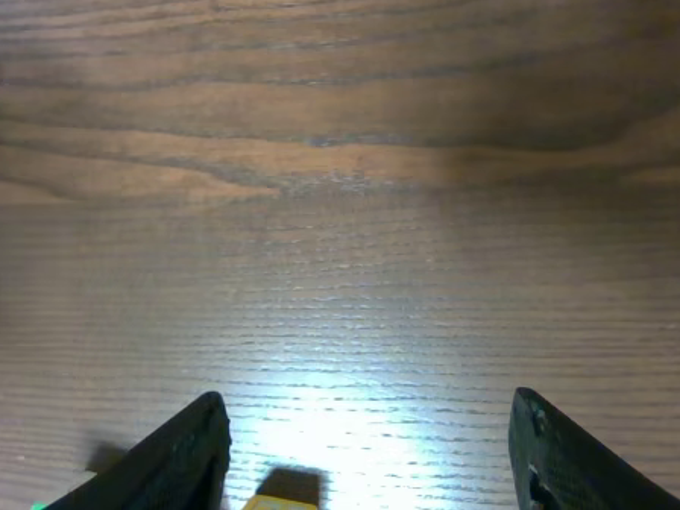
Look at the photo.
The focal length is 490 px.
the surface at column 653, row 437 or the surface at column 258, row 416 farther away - the surface at column 258, row 416
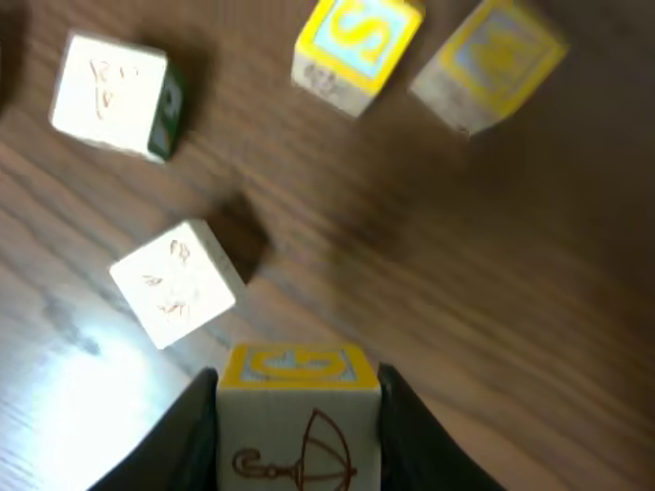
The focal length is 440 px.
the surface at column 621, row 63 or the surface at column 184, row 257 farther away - the surface at column 621, row 63
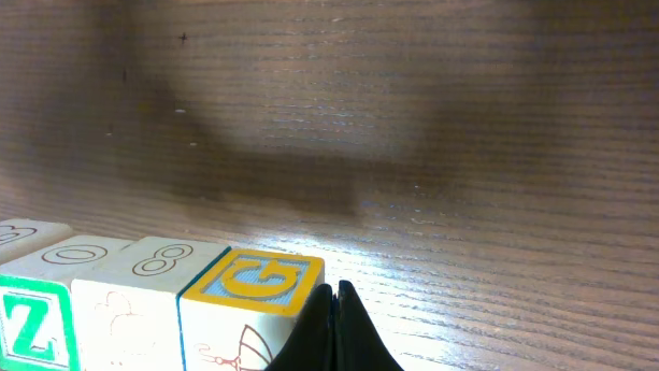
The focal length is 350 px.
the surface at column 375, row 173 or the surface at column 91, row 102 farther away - the surface at column 91, row 102
